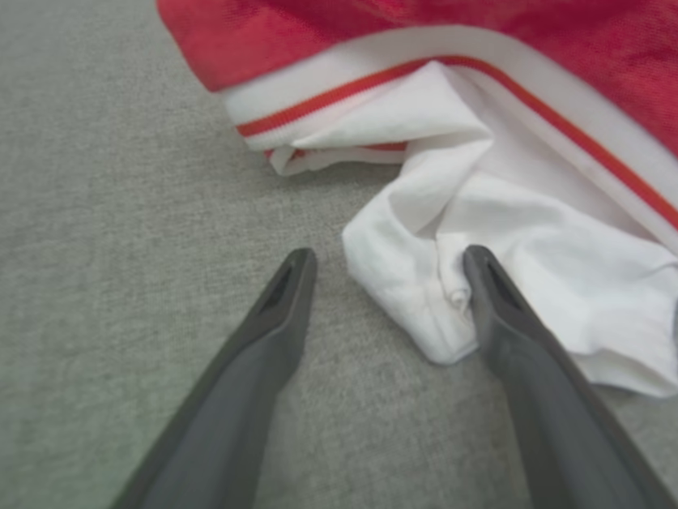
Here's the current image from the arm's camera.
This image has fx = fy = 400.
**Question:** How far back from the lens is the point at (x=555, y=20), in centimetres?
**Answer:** 9 centimetres.

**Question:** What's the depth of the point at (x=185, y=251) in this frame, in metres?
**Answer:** 0.11 metres.

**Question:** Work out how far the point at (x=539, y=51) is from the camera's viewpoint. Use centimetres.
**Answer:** 9 centimetres.

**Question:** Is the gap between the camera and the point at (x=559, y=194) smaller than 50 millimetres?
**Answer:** No.

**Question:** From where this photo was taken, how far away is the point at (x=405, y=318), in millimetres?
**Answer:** 94 millimetres.

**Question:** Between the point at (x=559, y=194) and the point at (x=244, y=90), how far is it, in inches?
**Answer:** 3 inches.

